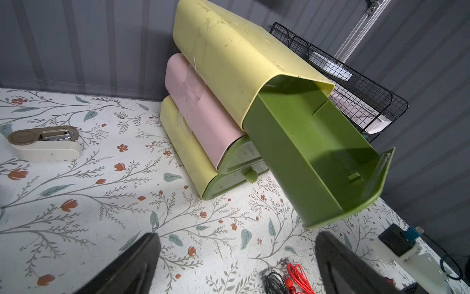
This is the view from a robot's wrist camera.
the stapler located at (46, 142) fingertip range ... 11 in
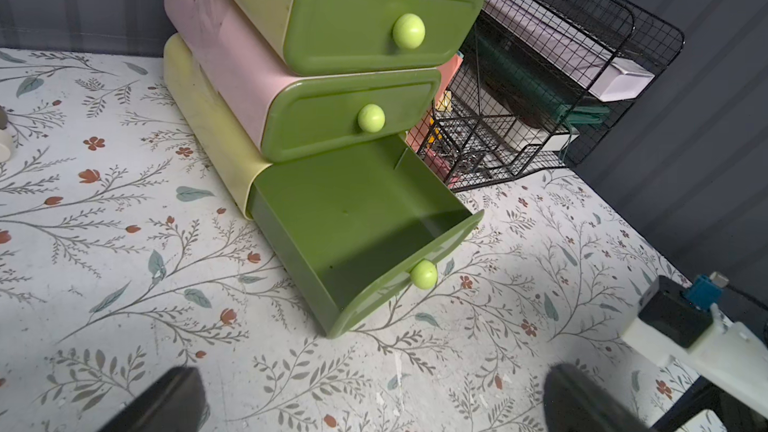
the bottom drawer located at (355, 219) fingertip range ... 11 in
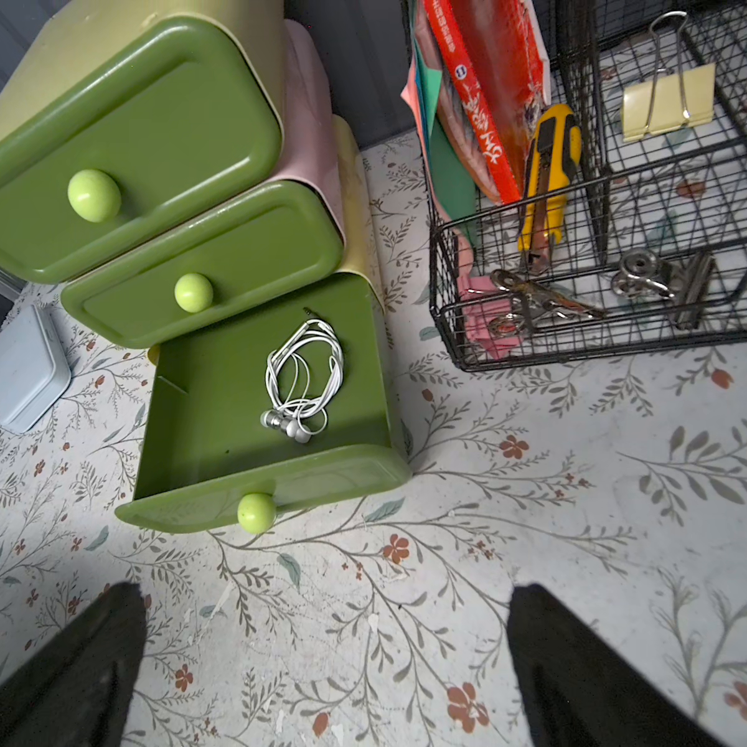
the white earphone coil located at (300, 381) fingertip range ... 10 in
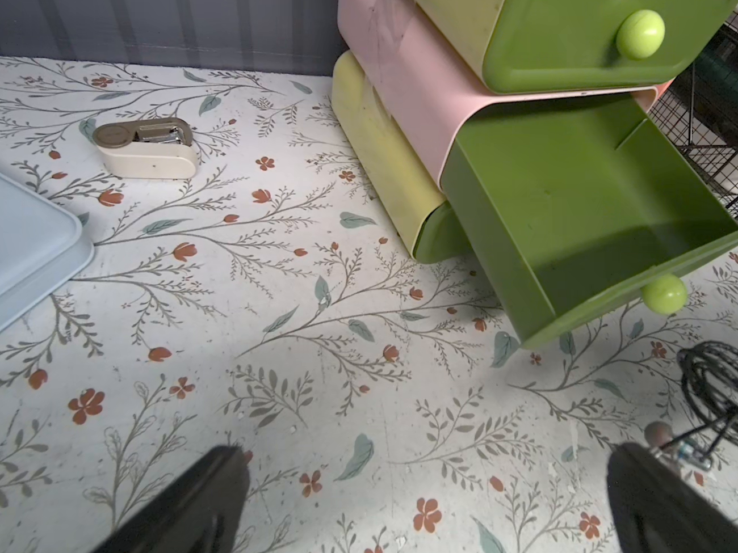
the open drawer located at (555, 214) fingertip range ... 9 in
